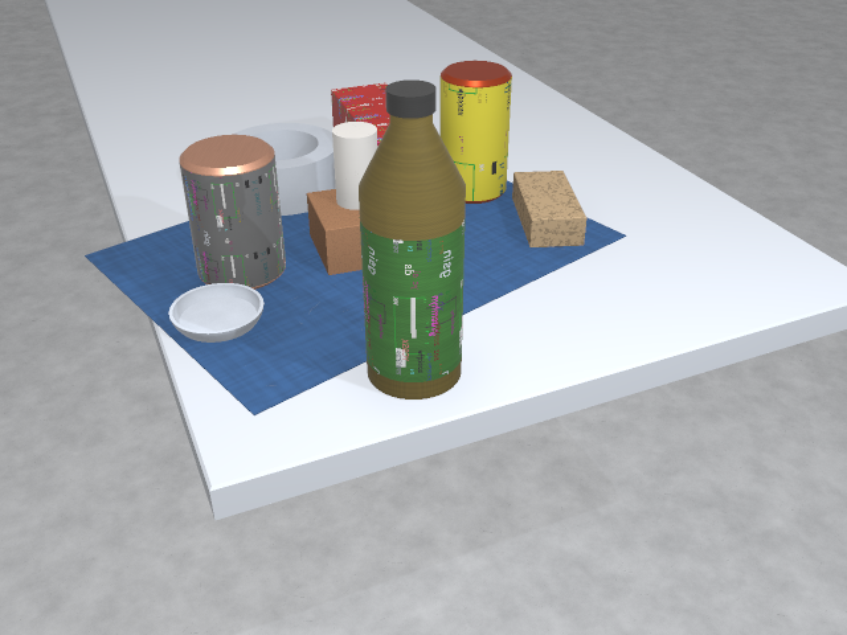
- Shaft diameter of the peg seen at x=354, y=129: 3.7 centimeters
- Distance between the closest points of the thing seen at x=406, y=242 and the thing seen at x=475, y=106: 23.5 centimeters
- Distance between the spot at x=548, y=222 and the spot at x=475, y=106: 12.8 centimeters
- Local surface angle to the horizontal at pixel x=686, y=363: 90 deg
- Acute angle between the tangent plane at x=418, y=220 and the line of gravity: 0 deg
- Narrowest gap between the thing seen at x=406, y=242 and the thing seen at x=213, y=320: 9.7 centimeters
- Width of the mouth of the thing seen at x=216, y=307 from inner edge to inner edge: 6.7 centimeters
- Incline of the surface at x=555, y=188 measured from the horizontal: 0 deg
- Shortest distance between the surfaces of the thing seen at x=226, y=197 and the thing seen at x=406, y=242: 13.3 centimeters
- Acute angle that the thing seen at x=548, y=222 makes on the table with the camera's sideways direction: 86 deg
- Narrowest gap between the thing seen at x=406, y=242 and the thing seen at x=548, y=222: 17.2 centimeters
